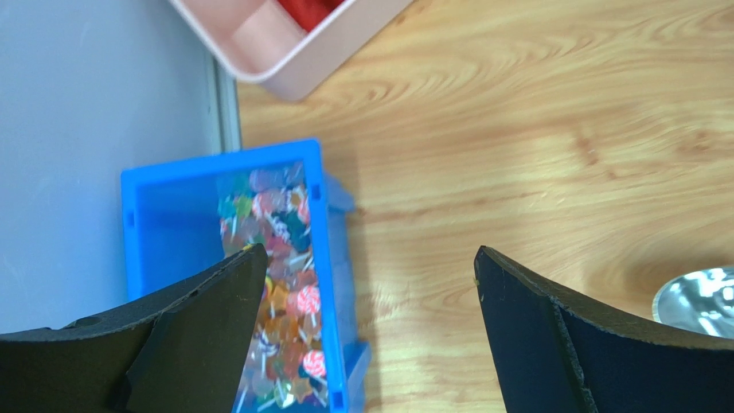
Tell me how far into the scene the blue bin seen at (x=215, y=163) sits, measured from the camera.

around 260 millimeters

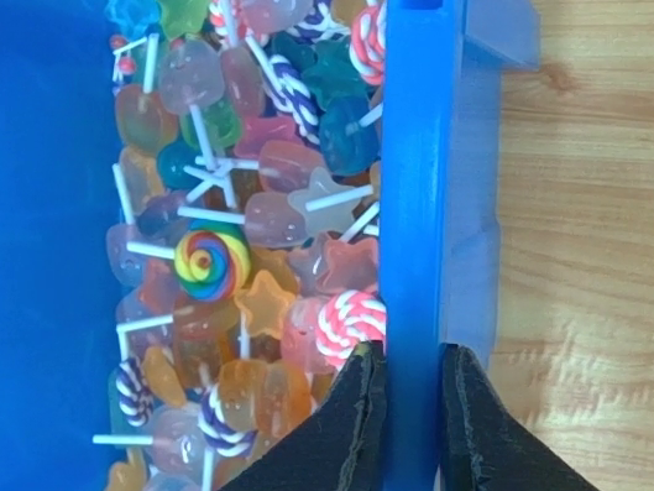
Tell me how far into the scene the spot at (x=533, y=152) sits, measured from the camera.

around 231 millimeters

